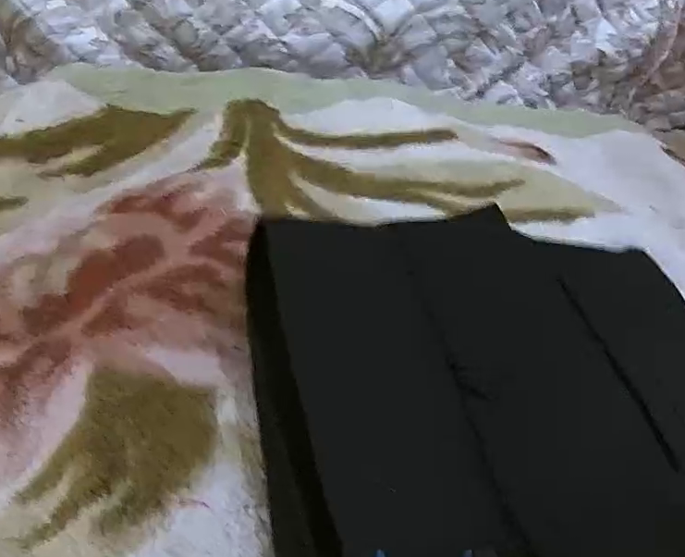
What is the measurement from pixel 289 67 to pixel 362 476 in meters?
0.414

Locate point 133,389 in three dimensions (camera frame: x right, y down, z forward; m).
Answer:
(-0.074, 0.035, 0.187)

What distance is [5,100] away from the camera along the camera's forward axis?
12.43 inches

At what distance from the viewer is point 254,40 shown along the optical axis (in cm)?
45.4

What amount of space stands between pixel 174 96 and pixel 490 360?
1.071 feet

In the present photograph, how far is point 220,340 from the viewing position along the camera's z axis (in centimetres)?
20.9

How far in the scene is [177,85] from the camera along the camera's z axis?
16.23 inches

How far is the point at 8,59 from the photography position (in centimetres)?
40.9

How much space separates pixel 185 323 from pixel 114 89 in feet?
0.843

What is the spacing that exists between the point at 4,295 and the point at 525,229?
0.278 meters

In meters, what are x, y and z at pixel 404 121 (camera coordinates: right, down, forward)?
(0.040, -0.112, 0.390)

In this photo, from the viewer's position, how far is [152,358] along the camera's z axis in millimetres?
197

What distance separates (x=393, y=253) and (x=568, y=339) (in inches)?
2.86

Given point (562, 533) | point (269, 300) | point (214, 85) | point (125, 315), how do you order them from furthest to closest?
1. point (214, 85)
2. point (125, 315)
3. point (269, 300)
4. point (562, 533)

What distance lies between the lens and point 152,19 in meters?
0.427

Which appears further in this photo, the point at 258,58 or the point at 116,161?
the point at 258,58

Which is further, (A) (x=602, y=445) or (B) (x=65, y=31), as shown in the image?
(B) (x=65, y=31)

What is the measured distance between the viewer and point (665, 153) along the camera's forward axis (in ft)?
1.456

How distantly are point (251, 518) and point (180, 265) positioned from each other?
0.407 feet

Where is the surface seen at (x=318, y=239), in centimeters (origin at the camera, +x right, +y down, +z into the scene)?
(-0.9, -1.4, 20.8)

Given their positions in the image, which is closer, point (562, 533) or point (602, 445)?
point (562, 533)

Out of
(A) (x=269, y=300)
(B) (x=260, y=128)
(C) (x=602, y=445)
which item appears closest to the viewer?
(C) (x=602, y=445)

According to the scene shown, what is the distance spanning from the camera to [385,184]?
343 mm
